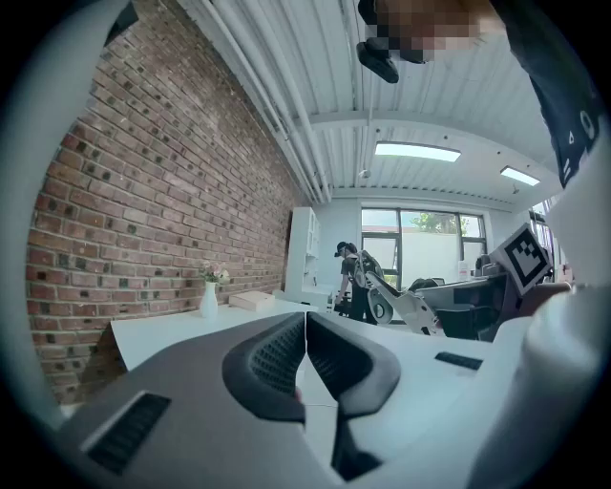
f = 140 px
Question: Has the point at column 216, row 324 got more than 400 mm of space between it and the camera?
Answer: Yep.

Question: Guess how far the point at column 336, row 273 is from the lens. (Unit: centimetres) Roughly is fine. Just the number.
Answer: 306

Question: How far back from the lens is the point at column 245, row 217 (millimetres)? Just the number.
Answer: 1216

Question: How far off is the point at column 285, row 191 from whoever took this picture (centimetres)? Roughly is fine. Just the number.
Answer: 200

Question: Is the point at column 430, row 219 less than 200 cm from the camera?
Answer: Nope.

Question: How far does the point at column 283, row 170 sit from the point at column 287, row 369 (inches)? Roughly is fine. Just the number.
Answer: 83

